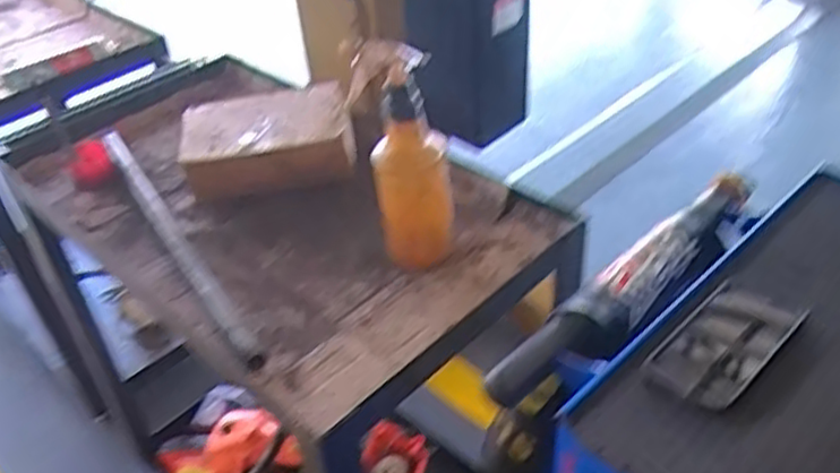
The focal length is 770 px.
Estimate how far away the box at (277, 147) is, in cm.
118.0
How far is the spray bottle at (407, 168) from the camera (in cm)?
91.6
